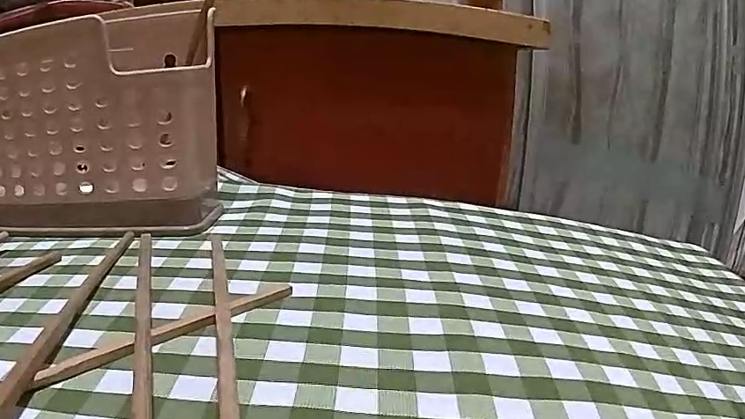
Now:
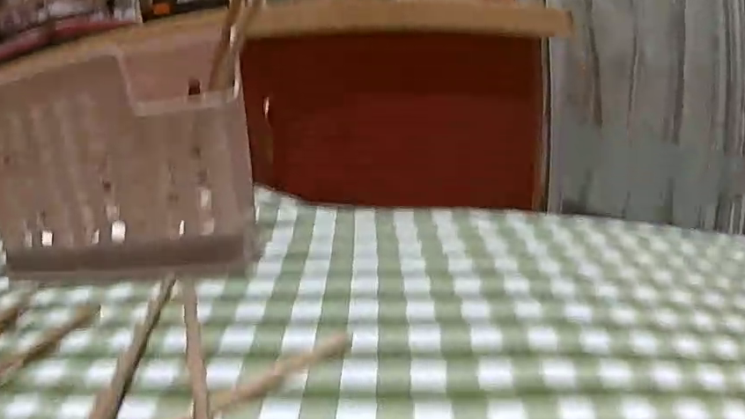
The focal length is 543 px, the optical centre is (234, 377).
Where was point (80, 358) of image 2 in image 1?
[37, 294]
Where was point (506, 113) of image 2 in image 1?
[477, 116]
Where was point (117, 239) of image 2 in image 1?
[84, 196]
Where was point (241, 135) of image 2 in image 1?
[210, 106]
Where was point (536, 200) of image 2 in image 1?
[503, 204]
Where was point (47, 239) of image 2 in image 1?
[19, 192]
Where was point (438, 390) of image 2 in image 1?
[368, 336]
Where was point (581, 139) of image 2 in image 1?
[558, 156]
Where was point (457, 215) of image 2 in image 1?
[413, 200]
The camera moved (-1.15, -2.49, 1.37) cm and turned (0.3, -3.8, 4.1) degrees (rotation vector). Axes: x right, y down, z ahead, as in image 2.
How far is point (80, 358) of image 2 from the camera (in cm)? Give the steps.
In image 1: (37, 294)
Lens distortion: too large to triangulate
Depth by eye ≈ 25.6 cm
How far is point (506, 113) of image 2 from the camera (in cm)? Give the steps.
In image 1: (477, 116)
Lens distortion: too large to triangulate
Depth by eye ≈ 51.9 cm
